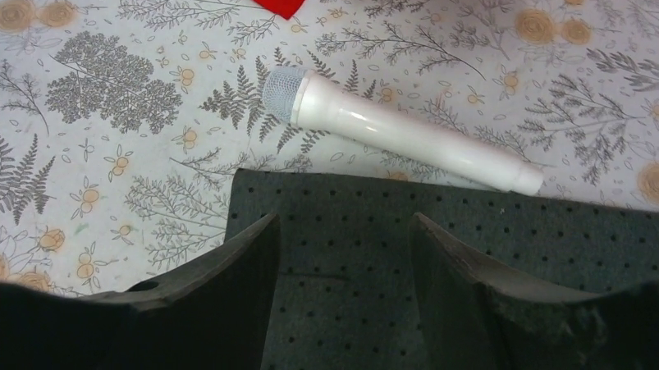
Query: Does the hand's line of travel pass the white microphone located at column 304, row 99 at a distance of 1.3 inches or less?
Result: No.
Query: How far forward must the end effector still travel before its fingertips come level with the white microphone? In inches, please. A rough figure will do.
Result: Roughly 5 inches.
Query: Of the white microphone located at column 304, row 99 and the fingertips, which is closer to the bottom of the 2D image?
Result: The fingertips.
